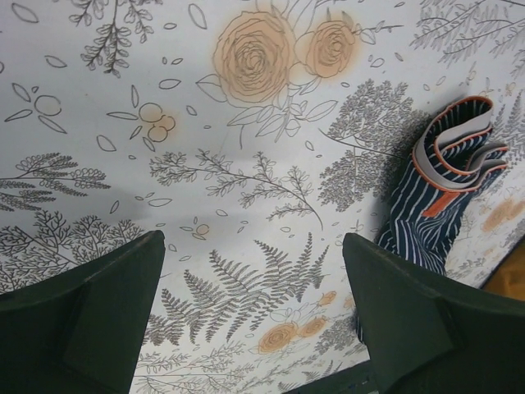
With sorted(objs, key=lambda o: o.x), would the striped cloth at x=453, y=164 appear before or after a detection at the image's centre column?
After.
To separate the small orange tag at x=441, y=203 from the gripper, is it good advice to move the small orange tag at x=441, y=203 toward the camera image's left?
No.
